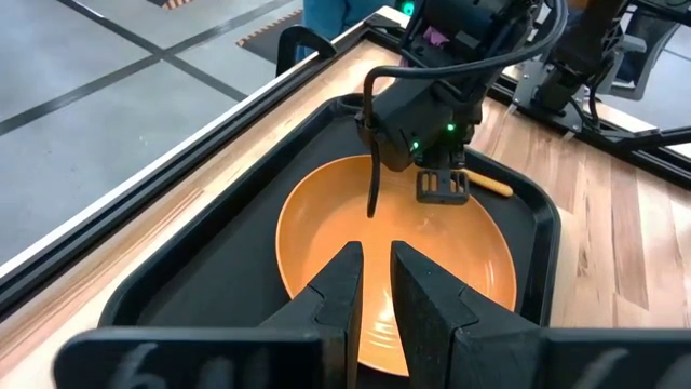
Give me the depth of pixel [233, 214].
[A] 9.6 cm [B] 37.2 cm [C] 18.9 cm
[B]
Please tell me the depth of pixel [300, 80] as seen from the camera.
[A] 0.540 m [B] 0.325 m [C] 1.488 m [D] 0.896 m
[A]
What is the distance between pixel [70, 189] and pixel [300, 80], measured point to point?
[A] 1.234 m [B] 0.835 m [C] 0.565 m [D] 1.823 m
[A]
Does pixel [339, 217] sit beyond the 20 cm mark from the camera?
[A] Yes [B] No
[A]
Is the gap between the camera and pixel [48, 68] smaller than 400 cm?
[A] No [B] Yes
[B]
